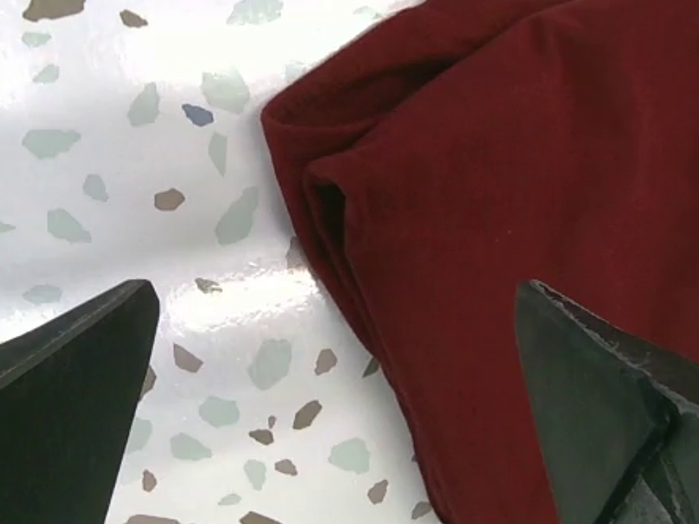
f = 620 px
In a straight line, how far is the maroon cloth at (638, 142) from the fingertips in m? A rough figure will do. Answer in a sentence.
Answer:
The gap from the gripper tips to the maroon cloth is around 0.17 m.
